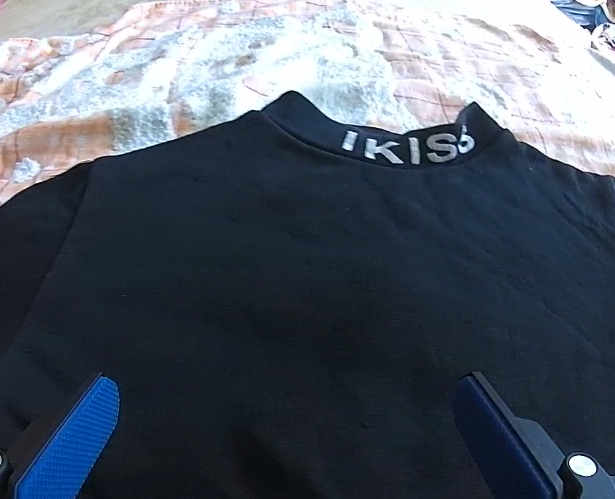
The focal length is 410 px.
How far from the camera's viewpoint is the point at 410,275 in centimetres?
19.1

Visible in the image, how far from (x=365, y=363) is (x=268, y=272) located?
0.059 metres

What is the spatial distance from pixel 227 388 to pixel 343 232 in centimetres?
9.4

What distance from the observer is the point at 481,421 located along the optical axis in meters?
0.091

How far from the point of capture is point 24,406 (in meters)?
0.122

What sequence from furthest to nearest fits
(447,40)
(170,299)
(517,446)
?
(447,40) → (170,299) → (517,446)

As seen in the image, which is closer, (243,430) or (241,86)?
(243,430)

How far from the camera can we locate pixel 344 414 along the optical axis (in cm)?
15.2

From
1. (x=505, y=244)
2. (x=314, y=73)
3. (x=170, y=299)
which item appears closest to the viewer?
(x=170, y=299)

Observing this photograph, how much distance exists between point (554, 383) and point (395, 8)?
46.7 centimetres

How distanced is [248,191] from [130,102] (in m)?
0.136

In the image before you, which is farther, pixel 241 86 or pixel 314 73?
pixel 314 73

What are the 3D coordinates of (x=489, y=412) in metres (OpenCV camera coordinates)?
(0.045, 0.039, 0.088)

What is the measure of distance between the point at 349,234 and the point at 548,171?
0.549ft

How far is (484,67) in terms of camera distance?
1.189 feet

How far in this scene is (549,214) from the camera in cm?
22.9

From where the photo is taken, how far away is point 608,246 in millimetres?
217

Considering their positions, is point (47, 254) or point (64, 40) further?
point (64, 40)

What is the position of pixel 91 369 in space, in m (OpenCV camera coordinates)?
(-0.087, 0.048, 0.144)

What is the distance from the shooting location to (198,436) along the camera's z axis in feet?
0.458

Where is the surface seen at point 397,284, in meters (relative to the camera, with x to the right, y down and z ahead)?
(0.042, 0.016, 0.187)

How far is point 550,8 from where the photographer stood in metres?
0.600

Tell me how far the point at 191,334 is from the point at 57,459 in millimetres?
94
